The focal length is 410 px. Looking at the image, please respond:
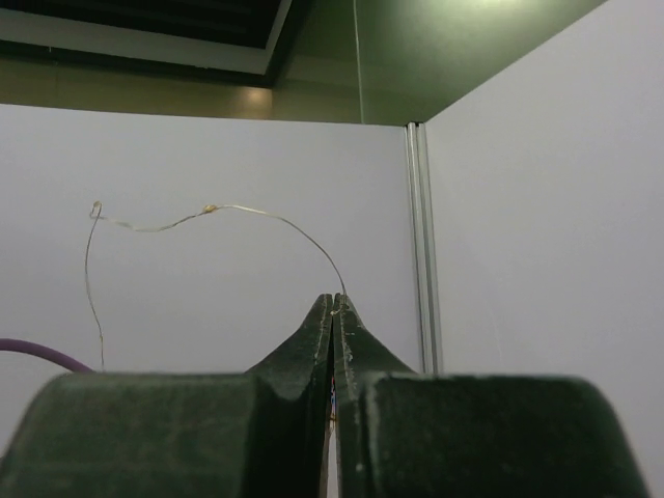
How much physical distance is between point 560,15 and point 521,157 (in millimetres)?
218

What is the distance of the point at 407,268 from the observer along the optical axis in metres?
0.743

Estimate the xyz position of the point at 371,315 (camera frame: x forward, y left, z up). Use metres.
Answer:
(0.714, -0.063, -0.109)

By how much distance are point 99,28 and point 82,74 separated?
23.6cm

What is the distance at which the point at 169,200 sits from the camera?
64.2cm

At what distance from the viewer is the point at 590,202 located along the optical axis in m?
0.454

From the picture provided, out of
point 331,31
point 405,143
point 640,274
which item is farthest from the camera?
point 331,31

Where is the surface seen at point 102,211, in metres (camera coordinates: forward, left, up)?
(0.611, 0.355, 0.064)

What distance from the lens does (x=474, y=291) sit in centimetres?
63.2

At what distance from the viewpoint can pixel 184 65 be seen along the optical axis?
82.50 inches

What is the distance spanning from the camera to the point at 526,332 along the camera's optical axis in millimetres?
537

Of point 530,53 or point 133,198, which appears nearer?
point 530,53

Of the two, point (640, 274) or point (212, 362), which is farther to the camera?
point (212, 362)

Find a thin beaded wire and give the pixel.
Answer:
(208, 210)

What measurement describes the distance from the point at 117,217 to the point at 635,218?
2.202 feet

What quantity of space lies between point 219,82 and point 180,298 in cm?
188.1

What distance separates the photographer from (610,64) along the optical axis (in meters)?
0.435

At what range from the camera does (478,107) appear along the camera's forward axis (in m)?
0.623
